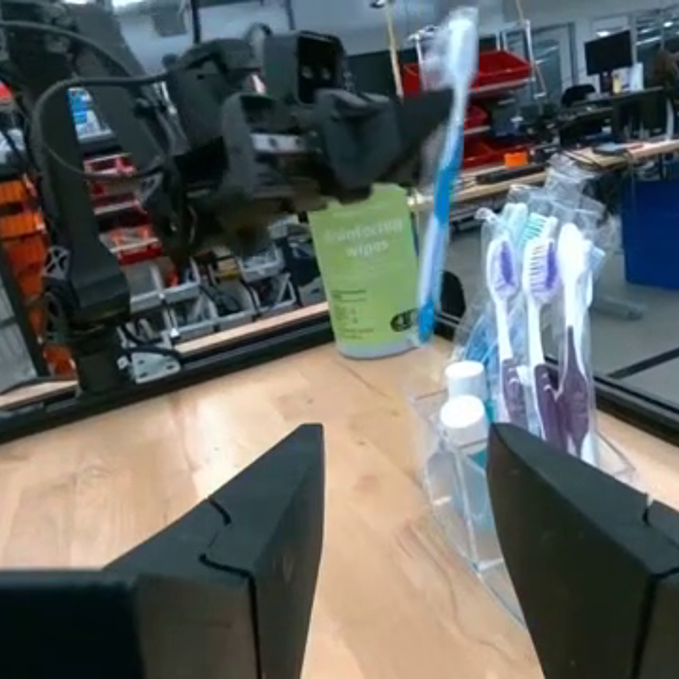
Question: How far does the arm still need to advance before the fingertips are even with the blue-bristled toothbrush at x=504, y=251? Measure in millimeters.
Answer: 202

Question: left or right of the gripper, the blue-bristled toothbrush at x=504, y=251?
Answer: right

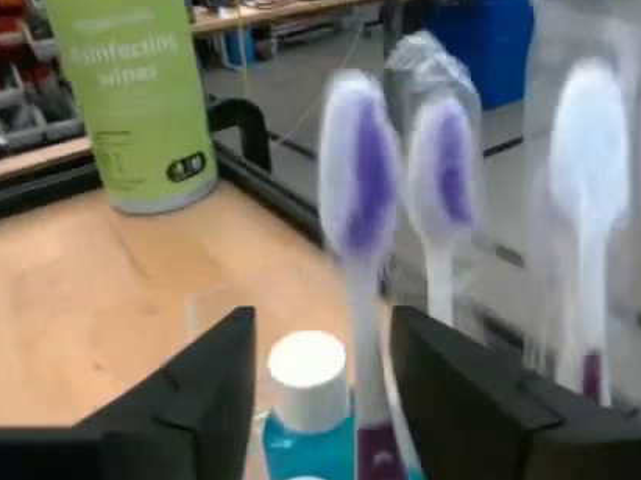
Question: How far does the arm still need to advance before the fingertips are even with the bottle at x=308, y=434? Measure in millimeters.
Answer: 21

